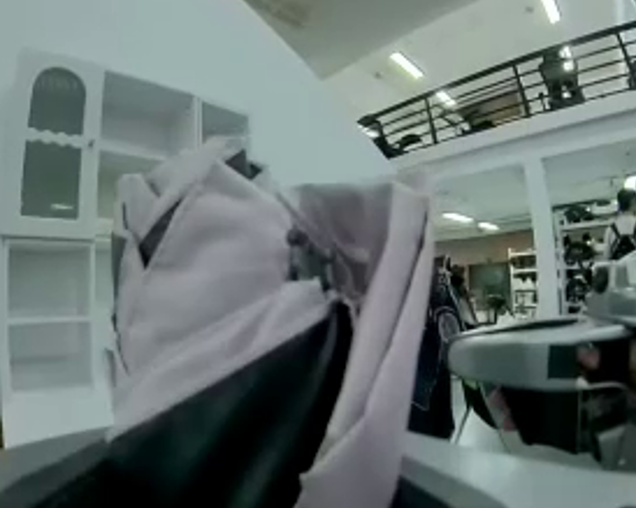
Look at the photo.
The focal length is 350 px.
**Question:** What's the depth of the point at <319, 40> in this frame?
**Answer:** About 4.82 metres.

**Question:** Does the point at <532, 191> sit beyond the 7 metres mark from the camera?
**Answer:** nope

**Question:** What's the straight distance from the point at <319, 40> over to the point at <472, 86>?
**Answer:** I'd say 2.25 metres.

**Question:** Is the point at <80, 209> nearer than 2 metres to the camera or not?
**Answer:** yep

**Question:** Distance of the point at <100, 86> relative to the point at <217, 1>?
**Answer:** Somewhere around 1.17 metres.

